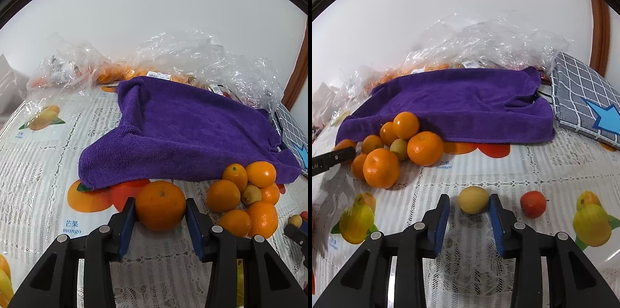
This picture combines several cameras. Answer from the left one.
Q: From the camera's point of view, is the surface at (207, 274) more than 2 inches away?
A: Yes.
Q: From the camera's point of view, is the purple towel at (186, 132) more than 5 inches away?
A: Yes.
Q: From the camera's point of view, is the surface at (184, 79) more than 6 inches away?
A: Yes.
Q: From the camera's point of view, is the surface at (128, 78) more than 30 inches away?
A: No.
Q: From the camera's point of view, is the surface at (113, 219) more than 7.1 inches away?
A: No.
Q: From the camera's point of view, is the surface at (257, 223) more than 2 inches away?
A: Yes.
